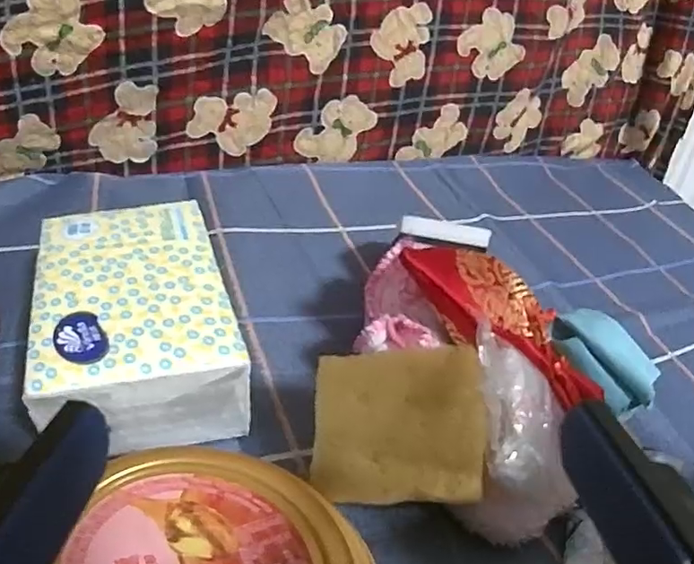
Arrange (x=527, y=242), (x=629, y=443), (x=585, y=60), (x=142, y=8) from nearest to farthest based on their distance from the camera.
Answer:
(x=629, y=443), (x=142, y=8), (x=527, y=242), (x=585, y=60)

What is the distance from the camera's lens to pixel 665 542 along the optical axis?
6.6cm

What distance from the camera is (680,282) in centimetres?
41.3

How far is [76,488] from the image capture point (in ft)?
0.294

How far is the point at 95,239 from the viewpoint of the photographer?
0.252m

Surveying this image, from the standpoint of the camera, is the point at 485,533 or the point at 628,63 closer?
the point at 485,533

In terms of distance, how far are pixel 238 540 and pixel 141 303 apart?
113mm

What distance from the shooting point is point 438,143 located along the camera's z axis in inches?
20.78

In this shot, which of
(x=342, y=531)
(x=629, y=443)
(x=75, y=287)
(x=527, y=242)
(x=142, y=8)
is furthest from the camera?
(x=527, y=242)

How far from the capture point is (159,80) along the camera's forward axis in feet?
1.251

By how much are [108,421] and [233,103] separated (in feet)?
0.994

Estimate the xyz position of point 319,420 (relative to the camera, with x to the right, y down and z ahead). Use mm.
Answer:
(-10, 51, 199)

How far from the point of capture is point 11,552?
0.066 meters

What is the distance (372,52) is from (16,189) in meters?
0.316

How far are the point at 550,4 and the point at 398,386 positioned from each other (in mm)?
437

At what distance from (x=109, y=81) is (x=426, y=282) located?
285mm

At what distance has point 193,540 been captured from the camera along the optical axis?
0.479ft

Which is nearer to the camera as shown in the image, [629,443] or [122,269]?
[629,443]

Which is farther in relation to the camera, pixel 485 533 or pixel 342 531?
pixel 485 533

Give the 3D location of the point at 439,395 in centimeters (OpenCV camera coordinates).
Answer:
(3.3, 4.1, 19.0)

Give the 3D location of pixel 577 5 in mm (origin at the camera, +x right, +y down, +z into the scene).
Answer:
(240, -280, 476)

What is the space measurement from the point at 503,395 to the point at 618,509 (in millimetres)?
103

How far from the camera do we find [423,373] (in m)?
0.197
